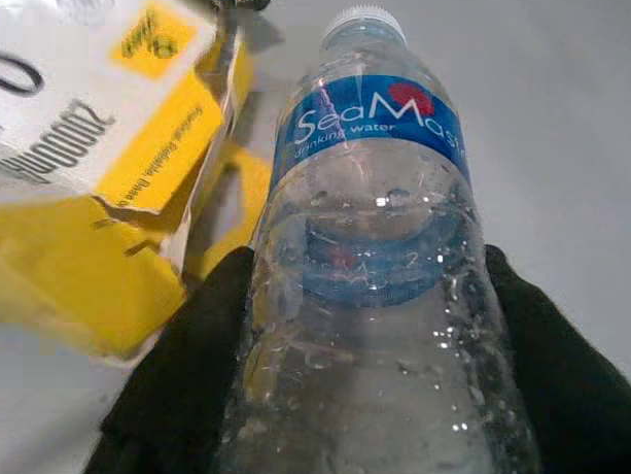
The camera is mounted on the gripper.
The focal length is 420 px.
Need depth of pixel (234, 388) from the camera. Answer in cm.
About 6.9 cm.
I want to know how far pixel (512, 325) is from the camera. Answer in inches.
About 2.9 in.
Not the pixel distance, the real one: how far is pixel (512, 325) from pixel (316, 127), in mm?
About 62 mm.
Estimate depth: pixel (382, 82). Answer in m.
About 0.103 m.
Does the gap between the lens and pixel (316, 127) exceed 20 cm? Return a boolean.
False
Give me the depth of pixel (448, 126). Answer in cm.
About 10.5 cm.
